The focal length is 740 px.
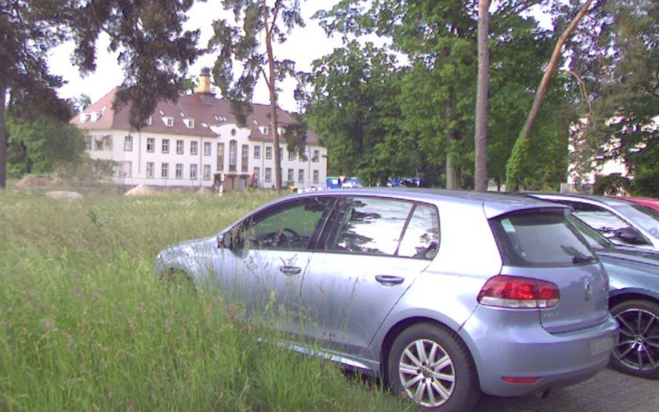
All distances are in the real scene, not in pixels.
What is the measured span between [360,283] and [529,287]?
1.10 m

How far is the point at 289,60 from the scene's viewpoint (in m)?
63.7

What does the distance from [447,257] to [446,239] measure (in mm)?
108

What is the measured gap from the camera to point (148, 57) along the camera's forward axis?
10.4 m

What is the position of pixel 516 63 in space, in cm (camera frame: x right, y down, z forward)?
(1514, -1141, 6405)

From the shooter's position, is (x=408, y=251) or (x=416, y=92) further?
(x=416, y=92)

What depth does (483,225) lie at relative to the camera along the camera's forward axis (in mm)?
5021

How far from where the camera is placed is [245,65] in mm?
63632

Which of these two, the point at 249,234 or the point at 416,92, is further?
the point at 416,92

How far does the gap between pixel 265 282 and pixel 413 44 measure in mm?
52134

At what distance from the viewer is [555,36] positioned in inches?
2119

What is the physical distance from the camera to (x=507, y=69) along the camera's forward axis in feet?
196

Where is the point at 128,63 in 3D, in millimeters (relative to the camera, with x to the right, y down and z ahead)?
(-2591, -1776, 9261)

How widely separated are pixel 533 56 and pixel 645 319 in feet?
176

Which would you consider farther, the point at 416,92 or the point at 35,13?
the point at 416,92

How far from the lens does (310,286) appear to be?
18.4ft

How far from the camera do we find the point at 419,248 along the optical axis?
16.8 ft

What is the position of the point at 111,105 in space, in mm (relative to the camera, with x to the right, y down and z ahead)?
(-2726, -1215, 8975)

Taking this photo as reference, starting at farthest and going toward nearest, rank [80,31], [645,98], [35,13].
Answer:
1. [645,98]
2. [80,31]
3. [35,13]

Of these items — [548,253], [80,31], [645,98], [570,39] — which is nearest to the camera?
[548,253]

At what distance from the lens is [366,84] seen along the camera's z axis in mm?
79470

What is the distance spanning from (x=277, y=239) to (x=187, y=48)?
5297 mm

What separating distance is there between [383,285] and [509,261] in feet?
2.83
